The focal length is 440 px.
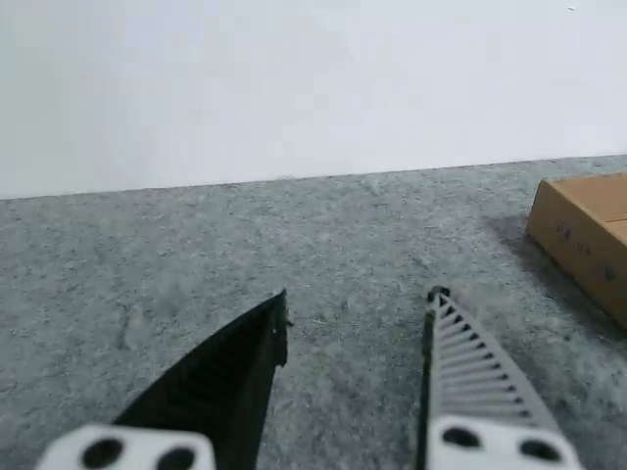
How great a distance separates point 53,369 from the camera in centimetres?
27.1

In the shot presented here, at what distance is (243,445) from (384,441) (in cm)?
16.0

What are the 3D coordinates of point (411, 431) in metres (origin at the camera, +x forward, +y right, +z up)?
(0.229, 0.051, -0.102)

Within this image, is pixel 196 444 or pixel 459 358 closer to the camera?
pixel 196 444

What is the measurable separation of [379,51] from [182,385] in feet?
1.299

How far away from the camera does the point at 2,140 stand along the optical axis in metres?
0.429

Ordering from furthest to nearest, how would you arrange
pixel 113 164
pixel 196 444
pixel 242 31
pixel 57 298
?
pixel 113 164
pixel 242 31
pixel 57 298
pixel 196 444

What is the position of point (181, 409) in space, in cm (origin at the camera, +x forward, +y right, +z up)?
(8.5, -2.5, -3.4)

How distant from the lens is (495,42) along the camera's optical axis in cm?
42.8

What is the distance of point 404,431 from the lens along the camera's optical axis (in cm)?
22.9

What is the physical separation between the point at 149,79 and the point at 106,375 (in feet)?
0.893

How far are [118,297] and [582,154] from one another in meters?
0.508

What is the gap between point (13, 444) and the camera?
0.229 metres

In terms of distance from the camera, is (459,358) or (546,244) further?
(546,244)

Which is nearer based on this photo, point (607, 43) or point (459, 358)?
point (459, 358)

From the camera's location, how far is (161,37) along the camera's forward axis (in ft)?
1.287

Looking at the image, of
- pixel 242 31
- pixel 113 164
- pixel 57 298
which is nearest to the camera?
pixel 57 298

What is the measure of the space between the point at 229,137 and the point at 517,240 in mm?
287

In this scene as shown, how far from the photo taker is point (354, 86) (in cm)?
43.5

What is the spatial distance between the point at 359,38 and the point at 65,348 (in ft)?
1.145

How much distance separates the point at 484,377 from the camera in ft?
0.294

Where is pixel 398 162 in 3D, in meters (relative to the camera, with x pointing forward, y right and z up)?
(0.485, 0.093, 0.080)

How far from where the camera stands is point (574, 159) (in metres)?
0.505
